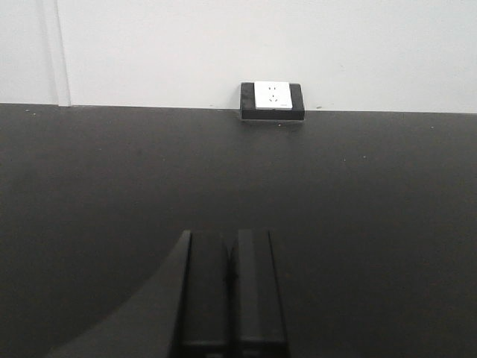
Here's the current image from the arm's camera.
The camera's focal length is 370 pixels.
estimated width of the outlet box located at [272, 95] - 8.2 centimetres
